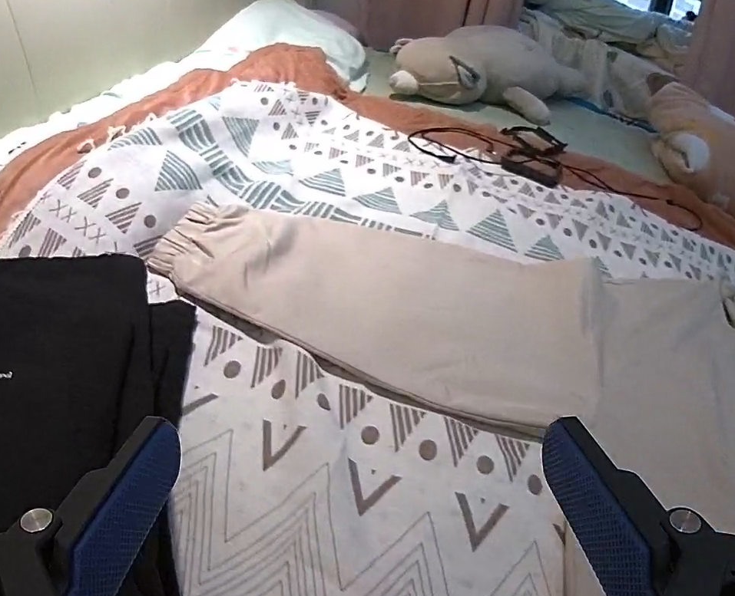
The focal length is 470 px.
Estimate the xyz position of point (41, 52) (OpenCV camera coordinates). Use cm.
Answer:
(-50.8, -38.1, 53.1)

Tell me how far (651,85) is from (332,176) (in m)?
1.35

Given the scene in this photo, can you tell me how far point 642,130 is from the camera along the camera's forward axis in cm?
124.6

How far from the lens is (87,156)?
1.482ft

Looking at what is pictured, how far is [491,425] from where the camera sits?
0.37m

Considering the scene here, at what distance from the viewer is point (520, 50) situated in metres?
1.09

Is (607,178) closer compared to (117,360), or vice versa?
(117,360)

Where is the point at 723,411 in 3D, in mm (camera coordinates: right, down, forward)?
(397, 129, 407)

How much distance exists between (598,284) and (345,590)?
473 millimetres

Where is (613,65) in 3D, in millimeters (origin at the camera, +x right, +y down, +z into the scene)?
(849, -791, 1320)

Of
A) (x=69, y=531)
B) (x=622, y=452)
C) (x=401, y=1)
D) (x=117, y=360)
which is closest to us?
(x=69, y=531)

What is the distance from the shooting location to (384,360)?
40.9 centimetres

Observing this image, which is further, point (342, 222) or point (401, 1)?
point (401, 1)

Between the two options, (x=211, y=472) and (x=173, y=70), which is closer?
(x=211, y=472)

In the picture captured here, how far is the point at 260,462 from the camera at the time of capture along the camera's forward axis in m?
0.31

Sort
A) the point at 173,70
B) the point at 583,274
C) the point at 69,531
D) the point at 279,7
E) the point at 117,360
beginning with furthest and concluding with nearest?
the point at 279,7
the point at 173,70
the point at 583,274
the point at 117,360
the point at 69,531

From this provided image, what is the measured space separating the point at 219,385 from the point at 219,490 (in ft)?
0.31

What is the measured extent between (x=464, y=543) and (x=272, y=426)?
0.534ft

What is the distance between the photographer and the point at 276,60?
2.890 feet

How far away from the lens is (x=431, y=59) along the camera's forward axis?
99.2 centimetres

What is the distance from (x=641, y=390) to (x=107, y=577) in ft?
1.58

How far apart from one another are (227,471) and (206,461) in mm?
17

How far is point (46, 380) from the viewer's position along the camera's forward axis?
0.818 feet
